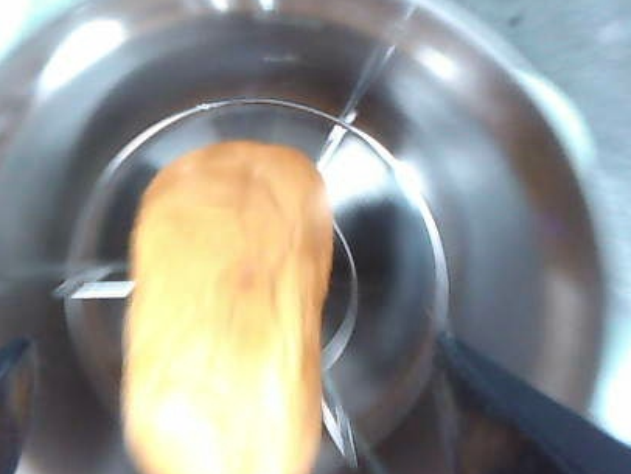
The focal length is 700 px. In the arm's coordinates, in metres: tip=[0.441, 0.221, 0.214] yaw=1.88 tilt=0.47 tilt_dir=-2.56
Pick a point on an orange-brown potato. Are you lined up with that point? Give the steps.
Orange-brown potato: at (226, 327)
Where the gripper would land: (258, 334)
Gap right in the picture ≈ -0.008 m
Gap up in the picture ≈ 0.001 m
Picture right, in the arm's axes = (cos(yaw), sin(yaw)) = (cos(1.88), sin(1.88)) = (-0.304, 0.953)
Picture up, in the arm's axes = (-sin(yaw), cos(yaw)) = (-0.953, -0.304)
Move = gap right × picture right + gap up × picture up = -0.008 × (-0.304, 0.953) + 0.001 × (-0.953, -0.304) = (0.001, -0.008) m
New position = tip + move = (0.441, 0.221) + (0.001, -0.008) = (0.442, 0.213) m
Distance to move = √(0.001² + (-0.008)²) = 0.008 m
Lined up (within 0.02 m)? 0.008 < 0.02, so yes
